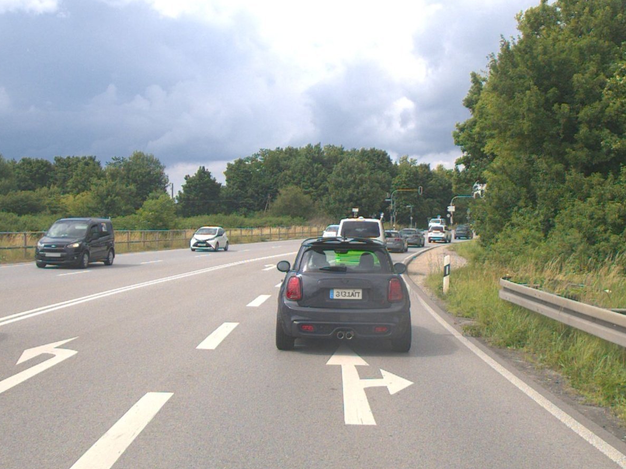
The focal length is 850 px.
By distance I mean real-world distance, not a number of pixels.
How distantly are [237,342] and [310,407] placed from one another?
4.40 metres

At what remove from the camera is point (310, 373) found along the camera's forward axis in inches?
366

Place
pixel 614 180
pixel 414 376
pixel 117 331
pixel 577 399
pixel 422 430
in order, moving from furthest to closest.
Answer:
pixel 614 180, pixel 117 331, pixel 414 376, pixel 577 399, pixel 422 430

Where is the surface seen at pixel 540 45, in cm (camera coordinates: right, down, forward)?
(721, -571, 2701)

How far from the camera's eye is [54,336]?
11803 mm

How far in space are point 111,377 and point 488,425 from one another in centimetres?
396

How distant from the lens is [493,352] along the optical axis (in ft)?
36.5

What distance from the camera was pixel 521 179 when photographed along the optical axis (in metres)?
28.4

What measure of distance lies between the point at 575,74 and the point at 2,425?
24.4 meters

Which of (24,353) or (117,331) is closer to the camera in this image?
(24,353)

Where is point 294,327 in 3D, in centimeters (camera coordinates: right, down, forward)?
(-22, 106, 1008)

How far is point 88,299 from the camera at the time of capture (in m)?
17.9

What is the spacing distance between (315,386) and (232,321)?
19.7 feet

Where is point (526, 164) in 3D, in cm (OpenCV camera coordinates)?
(716, -224, 2861)

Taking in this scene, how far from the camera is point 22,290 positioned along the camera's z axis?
20.4 m

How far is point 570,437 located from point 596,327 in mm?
2909

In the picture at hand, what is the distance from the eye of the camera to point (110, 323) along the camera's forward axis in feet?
44.8

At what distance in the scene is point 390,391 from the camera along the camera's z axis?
8288 mm

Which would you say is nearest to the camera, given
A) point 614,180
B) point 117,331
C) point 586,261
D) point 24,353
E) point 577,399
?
point 577,399

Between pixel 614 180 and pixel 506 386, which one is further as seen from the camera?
pixel 614 180

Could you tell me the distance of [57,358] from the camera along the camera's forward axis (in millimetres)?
9855

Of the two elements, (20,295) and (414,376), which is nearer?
(414,376)

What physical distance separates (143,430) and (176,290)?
48.2 ft
